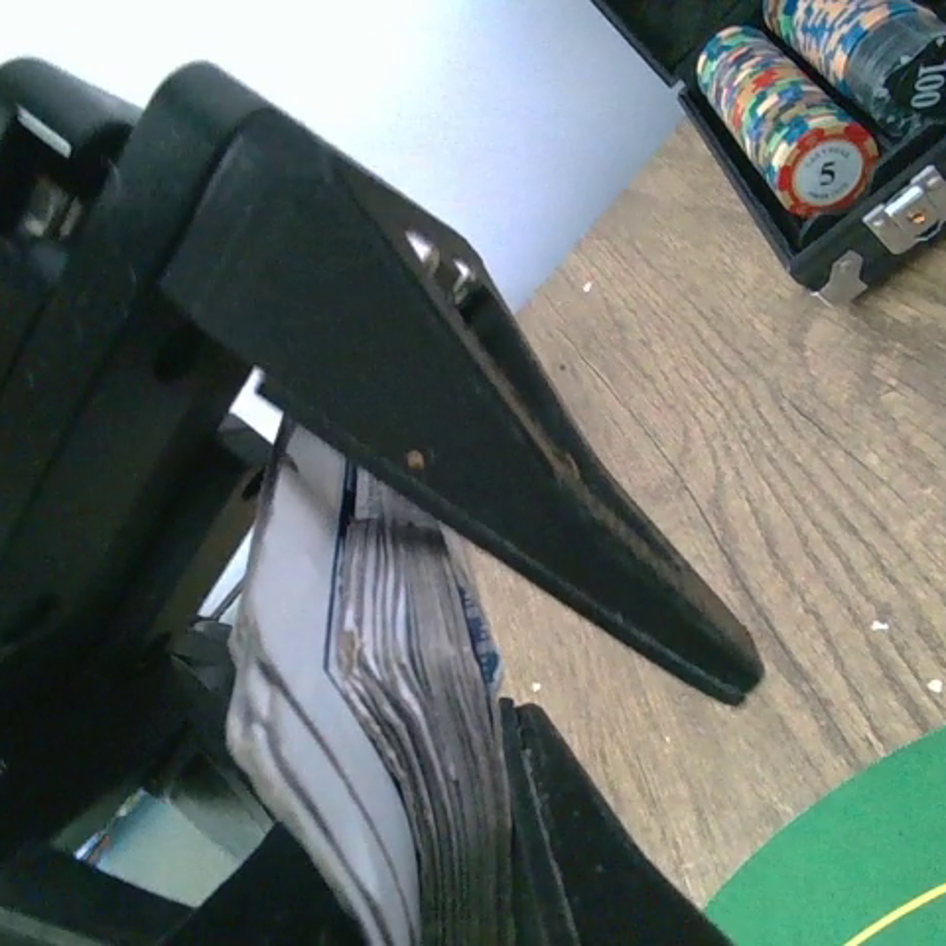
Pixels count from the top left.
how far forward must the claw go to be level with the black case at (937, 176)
Around 8.7 in.
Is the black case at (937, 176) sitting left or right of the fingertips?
Right.
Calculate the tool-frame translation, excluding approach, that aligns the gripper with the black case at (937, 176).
Right 6.9 in / up 2.1 in.
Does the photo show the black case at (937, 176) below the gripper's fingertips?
No.
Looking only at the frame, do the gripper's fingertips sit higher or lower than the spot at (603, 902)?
Higher.
